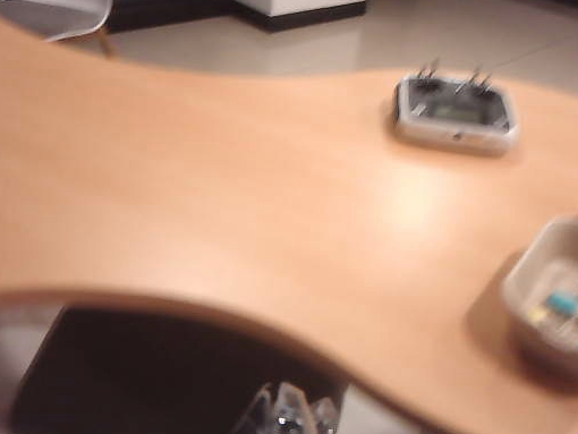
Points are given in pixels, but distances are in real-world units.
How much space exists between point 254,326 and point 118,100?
45.5cm

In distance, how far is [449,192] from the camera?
620 mm

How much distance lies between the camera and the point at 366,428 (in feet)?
4.088

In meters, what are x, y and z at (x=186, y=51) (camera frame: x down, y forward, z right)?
(-0.932, 2.923, -0.575)

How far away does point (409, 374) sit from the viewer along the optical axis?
0.411m

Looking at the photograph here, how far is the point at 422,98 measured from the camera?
2.380 feet

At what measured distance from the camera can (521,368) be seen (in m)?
0.420

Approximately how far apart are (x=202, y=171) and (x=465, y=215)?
0.315m

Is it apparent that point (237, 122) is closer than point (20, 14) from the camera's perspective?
Yes

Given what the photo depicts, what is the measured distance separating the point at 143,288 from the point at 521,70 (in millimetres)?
3077

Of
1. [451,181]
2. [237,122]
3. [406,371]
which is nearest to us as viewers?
[406,371]

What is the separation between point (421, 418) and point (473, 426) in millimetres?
38

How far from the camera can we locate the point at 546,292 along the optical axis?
0.484m

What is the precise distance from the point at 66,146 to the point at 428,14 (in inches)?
142.73

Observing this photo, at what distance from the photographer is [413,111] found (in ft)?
2.317

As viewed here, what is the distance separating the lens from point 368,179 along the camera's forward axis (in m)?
0.633

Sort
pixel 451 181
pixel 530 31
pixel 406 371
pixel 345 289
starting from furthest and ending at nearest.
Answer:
1. pixel 530 31
2. pixel 451 181
3. pixel 345 289
4. pixel 406 371

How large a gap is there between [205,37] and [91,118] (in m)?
2.601

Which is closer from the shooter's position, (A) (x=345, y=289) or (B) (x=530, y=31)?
(A) (x=345, y=289)

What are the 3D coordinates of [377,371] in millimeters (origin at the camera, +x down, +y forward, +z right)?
(124, 412, 71)

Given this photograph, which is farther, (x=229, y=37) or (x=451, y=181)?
(x=229, y=37)

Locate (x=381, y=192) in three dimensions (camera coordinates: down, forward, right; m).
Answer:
(-0.030, 0.612, 0.111)

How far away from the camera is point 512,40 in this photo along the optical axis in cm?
340.1
